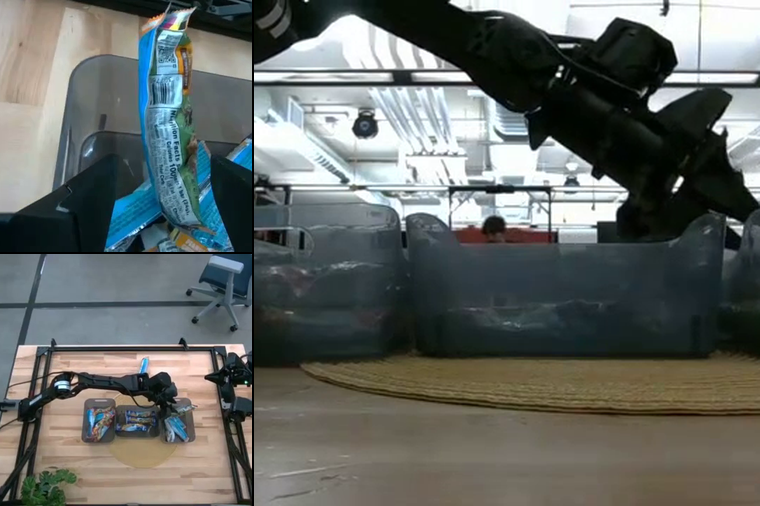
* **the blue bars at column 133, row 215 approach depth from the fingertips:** 22 mm.
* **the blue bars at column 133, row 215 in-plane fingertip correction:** Left: 16 mm, down: 50 mm.
